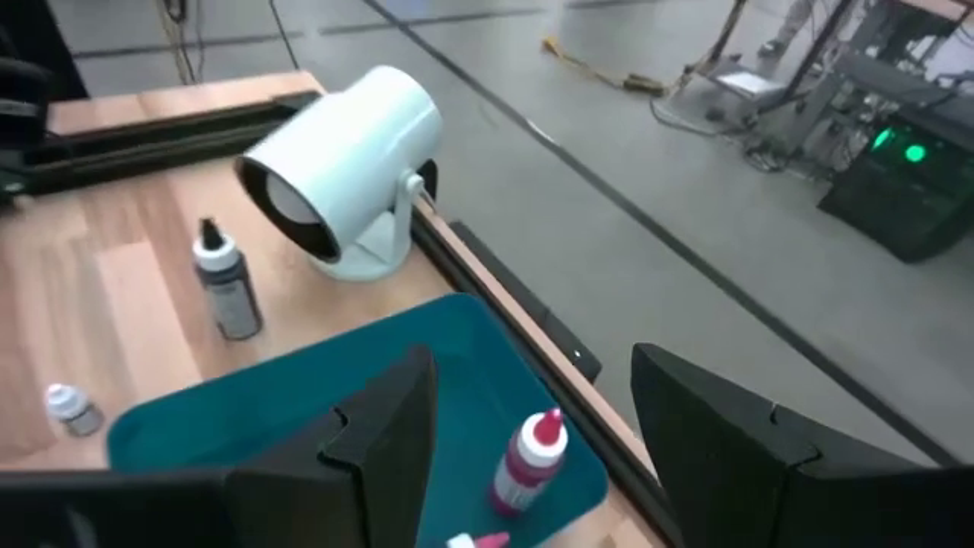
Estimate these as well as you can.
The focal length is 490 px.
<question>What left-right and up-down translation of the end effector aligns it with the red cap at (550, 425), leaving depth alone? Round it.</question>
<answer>Jog 0.02m right and 0.12m down.</answer>
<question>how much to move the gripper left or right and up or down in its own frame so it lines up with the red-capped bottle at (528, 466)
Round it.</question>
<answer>Move 0.01m right and 0.15m down.</answer>
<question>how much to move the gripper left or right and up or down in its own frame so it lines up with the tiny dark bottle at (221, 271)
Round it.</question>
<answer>Go 0.21m left and 0.07m down.</answer>
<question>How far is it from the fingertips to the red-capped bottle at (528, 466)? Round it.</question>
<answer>About 0.21m straight-line.</answer>
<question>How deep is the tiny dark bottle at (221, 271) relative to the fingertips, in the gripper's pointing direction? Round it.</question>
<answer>It's 0.24m.</answer>
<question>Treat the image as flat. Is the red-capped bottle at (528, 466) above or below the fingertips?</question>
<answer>In the image, the red-capped bottle at (528, 466) is below the fingertips.</answer>
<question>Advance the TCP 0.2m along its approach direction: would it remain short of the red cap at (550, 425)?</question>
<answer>no</answer>
